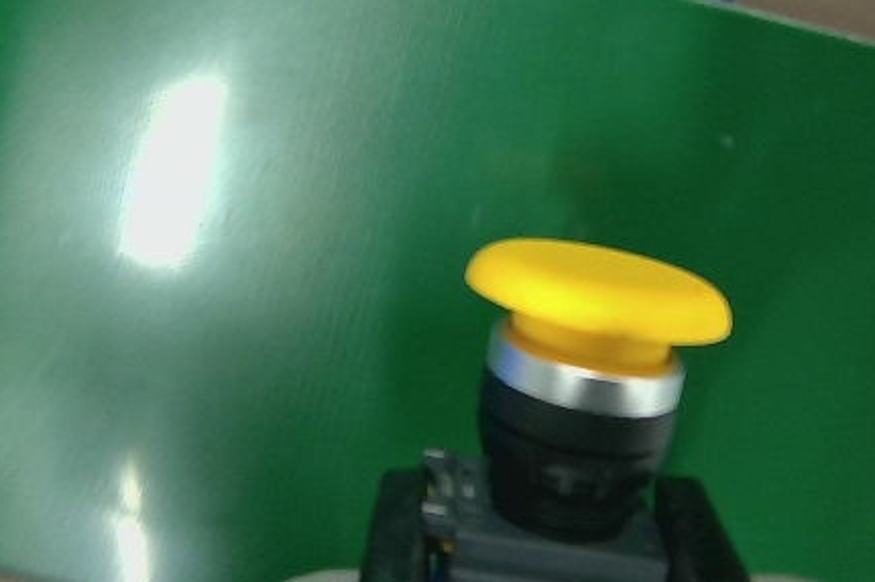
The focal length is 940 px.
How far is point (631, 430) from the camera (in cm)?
13.5
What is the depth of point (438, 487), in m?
0.15
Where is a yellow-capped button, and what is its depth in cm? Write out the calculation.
Position in the image: (609, 310)
Opposite edges: (467, 277), (721, 337)
Size in pixels = √((721 − 467)² + (337 − 277)²) = 261 px
Physical size ≈ 4.0 cm
Distance = focal length × physical size ÷ size in pixels = 940 × 4.0 ÷ 261 = 14.4 cm
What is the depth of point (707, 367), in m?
0.20
